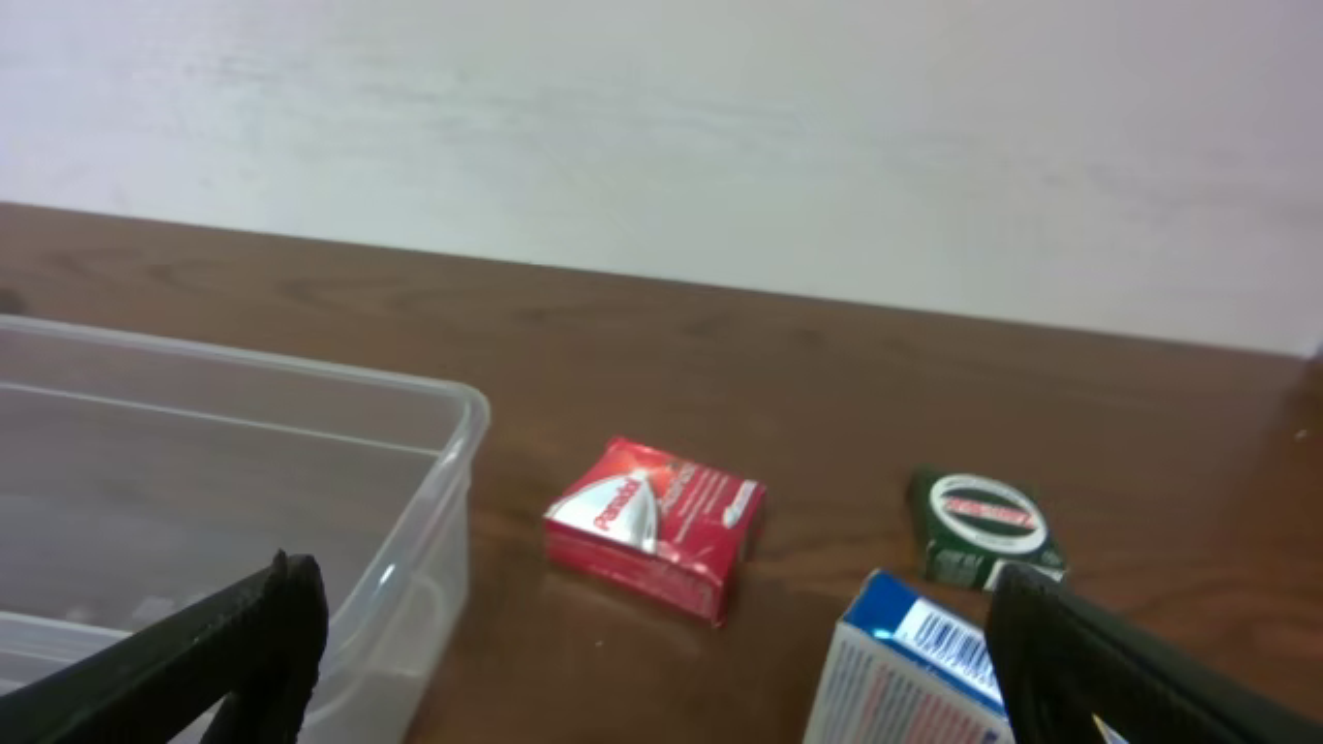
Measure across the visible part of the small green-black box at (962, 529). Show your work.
Physical size ≈ 6.7 cm
Endpoints: (915, 537), (1042, 516)
Size in the image = √((1042 - 915)² + (537 - 516)²) = 129 px
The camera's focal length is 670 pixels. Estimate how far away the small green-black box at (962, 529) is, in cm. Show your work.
Depth = focal length × physical size / size in the image = 670 × 6.7 / 129 = 34.8 cm
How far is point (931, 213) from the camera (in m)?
0.553
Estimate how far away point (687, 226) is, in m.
0.576
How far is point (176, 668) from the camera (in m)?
0.067
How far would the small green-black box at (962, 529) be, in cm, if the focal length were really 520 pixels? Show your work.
Depth = focal length × physical size / size in the image = 520 × 6.7 / 129 = 27.0 cm
